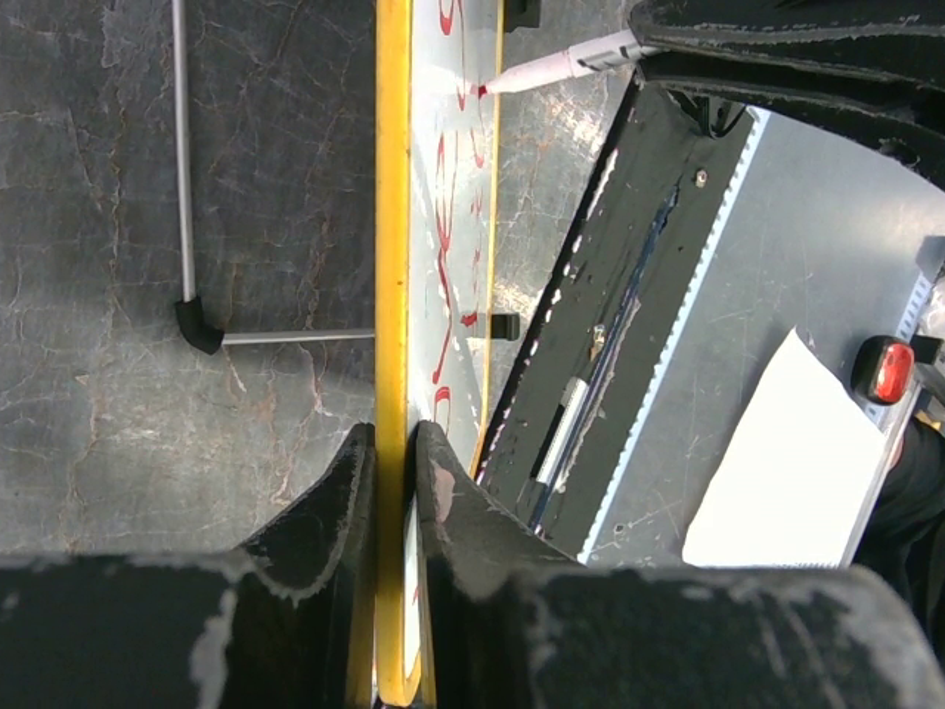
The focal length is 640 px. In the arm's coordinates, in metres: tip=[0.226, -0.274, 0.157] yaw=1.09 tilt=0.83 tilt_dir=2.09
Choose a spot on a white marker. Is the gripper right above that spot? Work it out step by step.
White marker: pixel (613, 50)
Spot straight below the gripper: (222, 338)
Error right in the picture: about 0.094 m
Error up in the picture: about 0.100 m
Picture right, in the arm's axes = (cos(yaw), sin(yaw)) = (cos(1.09), sin(1.09)) = (0.462, 0.887)
Picture up, in the arm's axes = (-sin(yaw), cos(yaw)) = (-0.887, 0.462)
Move = error right * picture right + error up * picture up = 0.094 * (0.462, 0.887) + 0.100 * (-0.887, 0.462) = (-0.045, 0.130) m
New position = tip + move = (0.226, -0.274) + (-0.045, 0.130) = (0.181, -0.144) m
Length of the move = sqrt((-0.045)^2 + 0.130^2) = 0.138 m
Lined up (within 0.02 m)? 0.138 >= 0.02, so no
